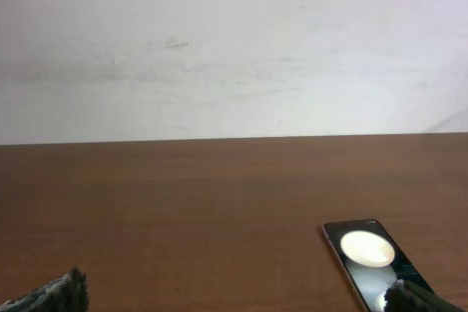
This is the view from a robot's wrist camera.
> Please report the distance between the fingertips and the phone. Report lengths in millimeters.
273
